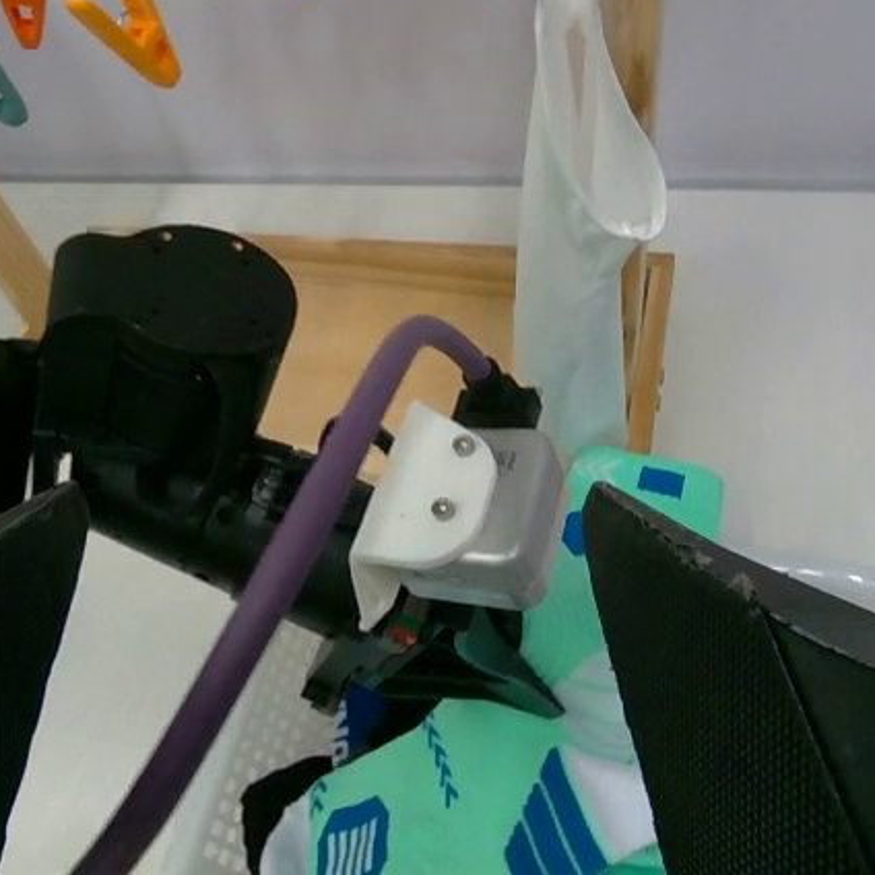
Is the orange clip at (137, 40) left or right of the gripper, and by how much? Left 3.2 inches.
Please report the distance between the lens and the orange clip at (137, 40). Around 12.6 inches.
